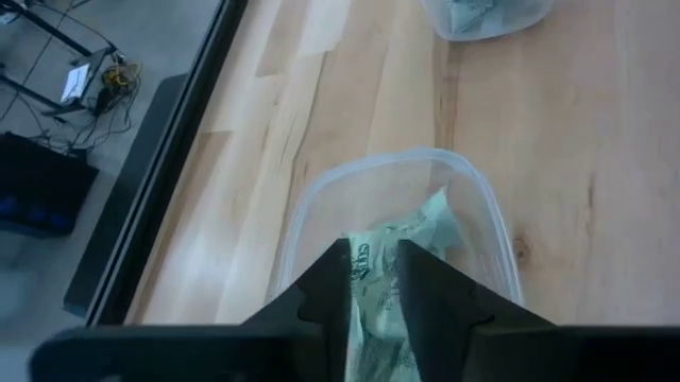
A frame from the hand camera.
TCP advance needed to reach the packets @ x=435, y=218 ... 4.7 cm
the wider bin @ x=393, y=180 forward separation from fingertips along the gripper's axis ... 9.9 cm
end effector tip to the green packet @ x=371, y=291 distance ... 5.5 cm
lateral gap from the fingertips to the wider bin @ x=393, y=180 ... 2.0 cm right
